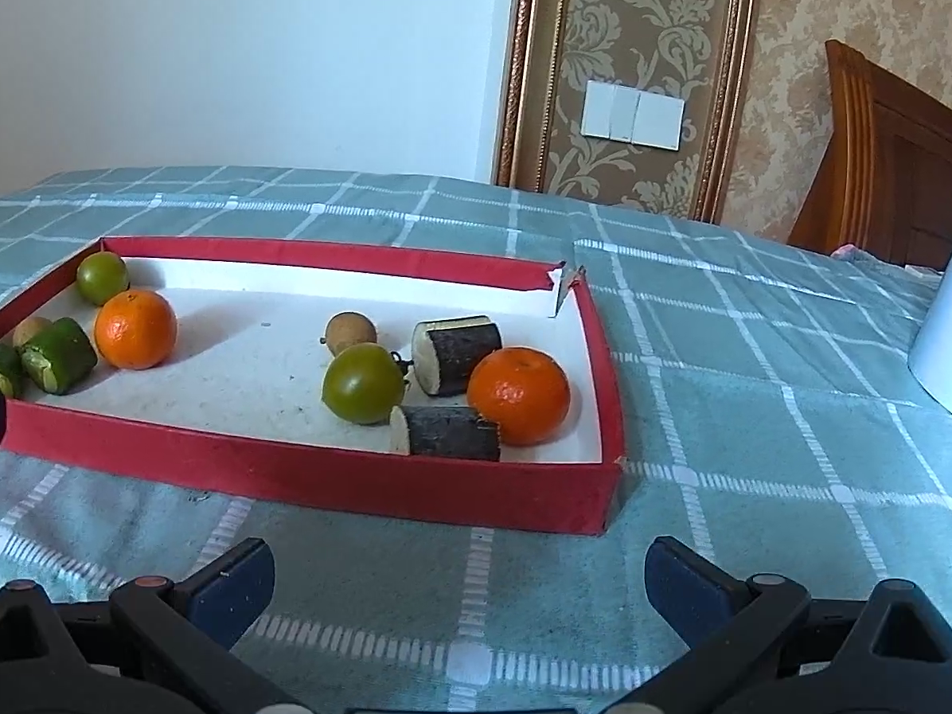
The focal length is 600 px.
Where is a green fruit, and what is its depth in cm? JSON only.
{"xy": [362, 387], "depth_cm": 24.3}
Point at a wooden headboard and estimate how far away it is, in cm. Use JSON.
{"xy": [897, 178], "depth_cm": 87.9}
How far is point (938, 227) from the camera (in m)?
0.958
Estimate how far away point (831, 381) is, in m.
0.350
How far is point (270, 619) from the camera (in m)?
0.170
